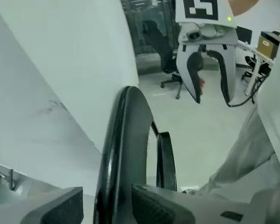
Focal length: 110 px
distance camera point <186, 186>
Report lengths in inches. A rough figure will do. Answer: about 33 in
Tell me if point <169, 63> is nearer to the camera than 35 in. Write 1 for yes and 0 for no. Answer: 0
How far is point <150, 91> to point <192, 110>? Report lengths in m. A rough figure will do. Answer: about 0.74 m
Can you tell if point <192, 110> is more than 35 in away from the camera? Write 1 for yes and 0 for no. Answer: 1
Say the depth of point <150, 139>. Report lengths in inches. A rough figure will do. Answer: about 49 in
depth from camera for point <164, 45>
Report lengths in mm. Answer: about 1642 mm
